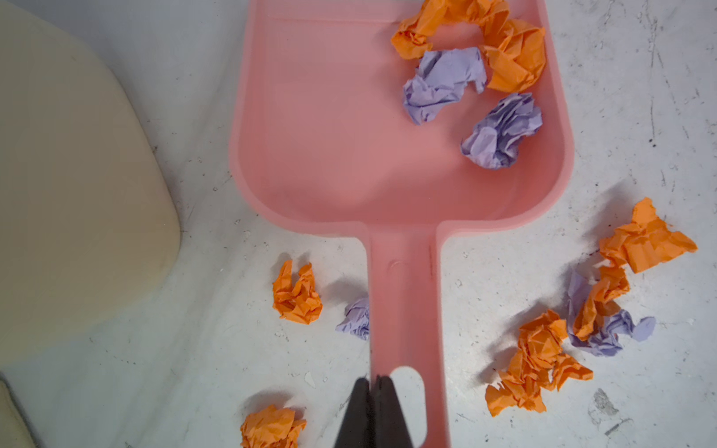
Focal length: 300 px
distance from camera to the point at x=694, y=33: 16.0 centimeters
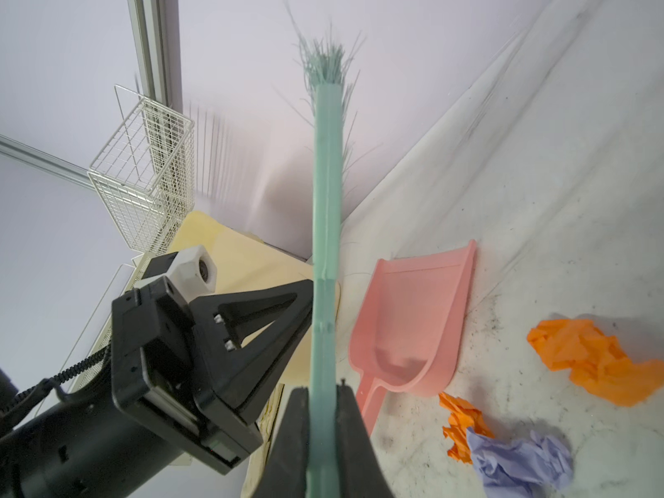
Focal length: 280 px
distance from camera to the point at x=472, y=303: 22.9 centimeters
